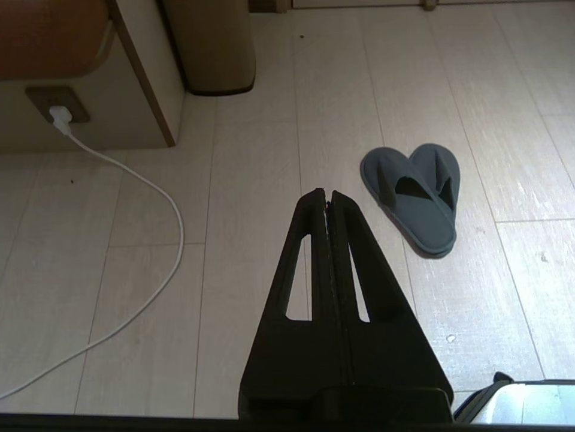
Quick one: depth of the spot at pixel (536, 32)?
Somewhere near 106.1 centimetres.
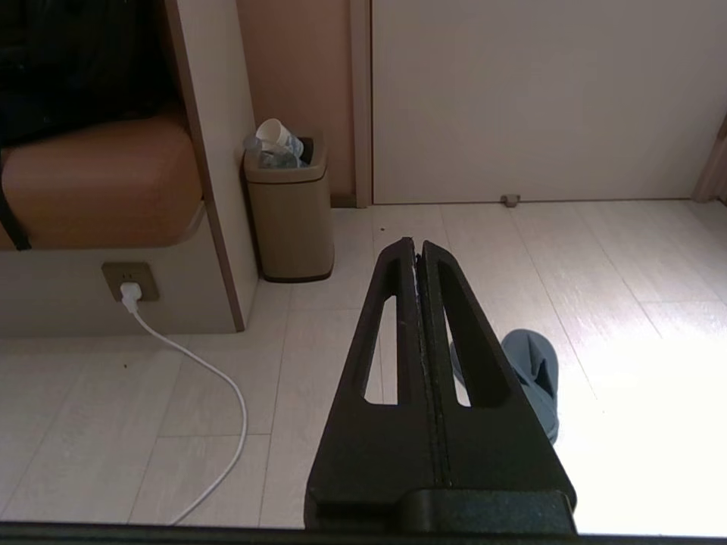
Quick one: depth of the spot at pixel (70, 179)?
Somewhere near 69.6 centimetres.
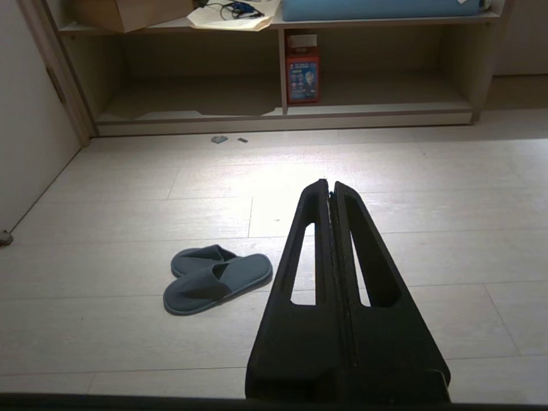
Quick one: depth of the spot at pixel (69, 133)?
Somewhere near 144.9 centimetres.
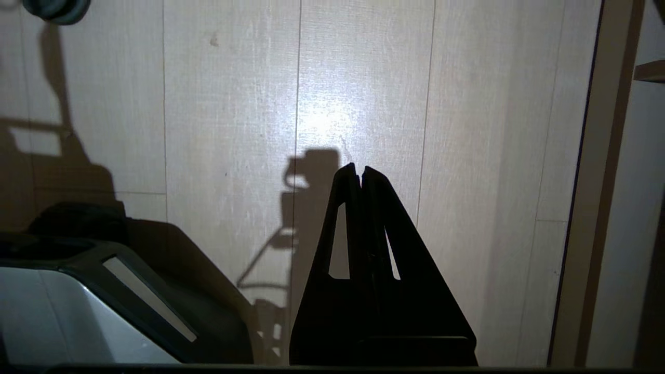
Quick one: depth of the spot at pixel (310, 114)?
Somewhere near 50.8 centimetres.
